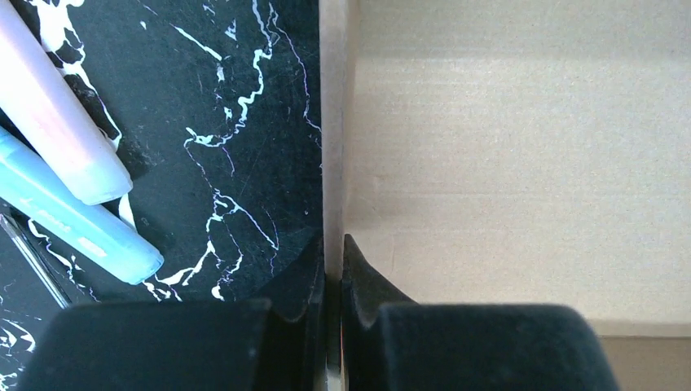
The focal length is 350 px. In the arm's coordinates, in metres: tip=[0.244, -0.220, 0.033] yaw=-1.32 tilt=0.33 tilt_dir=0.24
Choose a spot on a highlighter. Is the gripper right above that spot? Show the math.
Highlighter: pixel (34, 191)
Spot straight below the gripper: (333, 221)
Gap right in the image ~ -0.120 m
Gap up in the image ~ 0.023 m
Image right, in the arm's axes = (cos(yaw), sin(yaw)) = (cos(-1.32), sin(-1.32)) = (0.248, -0.969)
Image up, in the arm's axes = (-sin(yaw), cos(yaw)) = (0.969, 0.248)
Move = gap right * image right + gap up * image up = -0.120 * (0.248, -0.969) + 0.023 * (0.969, 0.248) = (-0.007, 0.122) m
Goal = tip + move = (0.244, -0.220) + (-0.007, 0.122) = (0.237, -0.098) m
Length of the move = sqrt((-0.007)**2 + 0.122**2) = 0.122 m
Lined up (within 0.02 m)? 0.122 >= 0.02, so no
